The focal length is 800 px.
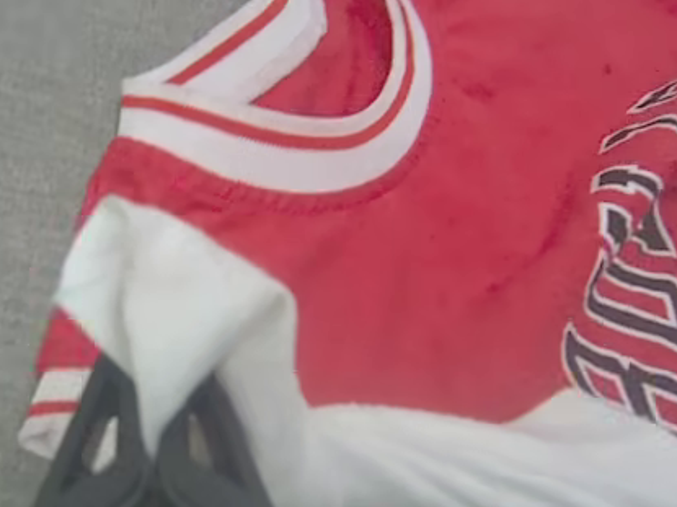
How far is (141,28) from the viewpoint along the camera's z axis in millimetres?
236

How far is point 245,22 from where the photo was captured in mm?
246

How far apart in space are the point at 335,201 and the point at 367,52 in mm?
65

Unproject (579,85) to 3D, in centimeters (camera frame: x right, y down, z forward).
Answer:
(8.1, -5.8, 30.1)

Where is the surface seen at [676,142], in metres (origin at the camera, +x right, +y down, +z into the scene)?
(0.102, -0.034, 0.273)

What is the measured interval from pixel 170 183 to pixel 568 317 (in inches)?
4.66

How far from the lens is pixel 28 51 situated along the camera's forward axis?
21.2cm

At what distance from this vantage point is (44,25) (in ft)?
0.724

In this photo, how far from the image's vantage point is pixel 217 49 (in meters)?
0.232

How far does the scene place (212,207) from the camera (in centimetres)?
20.2

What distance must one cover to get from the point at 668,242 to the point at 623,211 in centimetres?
3.4

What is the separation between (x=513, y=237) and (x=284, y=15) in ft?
0.314

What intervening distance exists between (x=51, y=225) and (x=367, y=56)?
0.391ft

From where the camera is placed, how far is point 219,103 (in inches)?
8.51

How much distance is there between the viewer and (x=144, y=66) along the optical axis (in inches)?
8.98

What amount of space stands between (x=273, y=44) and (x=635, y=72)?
0.148m

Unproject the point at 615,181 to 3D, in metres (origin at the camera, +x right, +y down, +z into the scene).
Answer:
(0.082, -0.022, 0.265)

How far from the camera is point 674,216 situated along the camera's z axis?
0.292 meters
